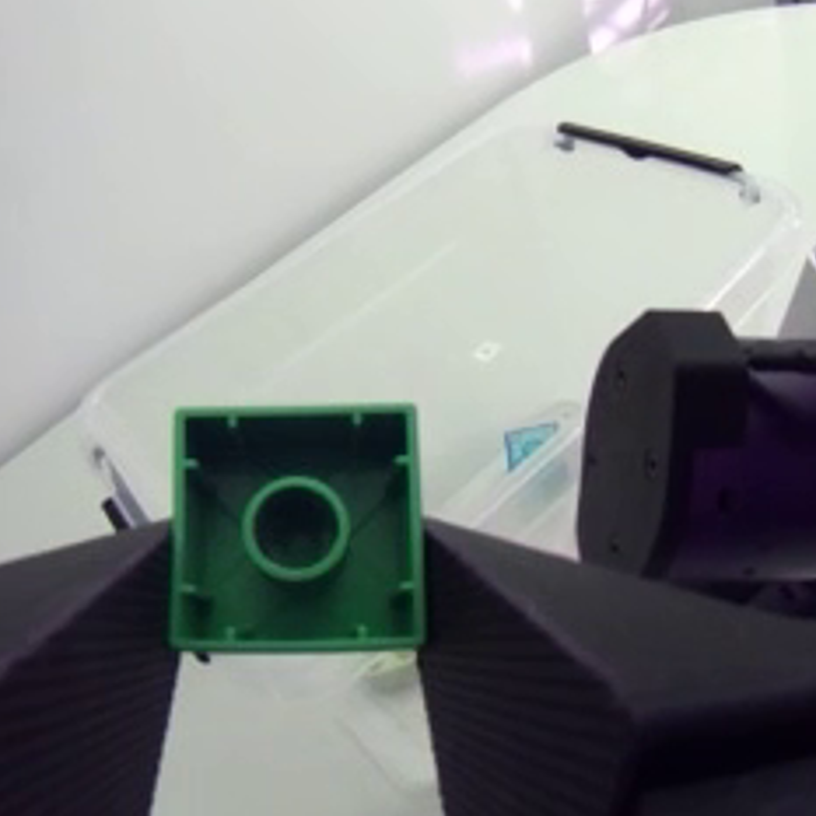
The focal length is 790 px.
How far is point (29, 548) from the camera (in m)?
0.55
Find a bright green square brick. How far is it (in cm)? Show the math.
Position in the image: (299, 499)
Edge pixels: (290, 407), (298, 652)
Apparent size = √((298 − 290)² + (652 − 407)²) = 245 px
Real size ≈ 3.4 cm
Distance = focal length × real size ÷ apparent size = 790 × 3.4 ÷ 245 = 11.0 cm
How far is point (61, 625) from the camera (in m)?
0.06
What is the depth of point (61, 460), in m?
0.62
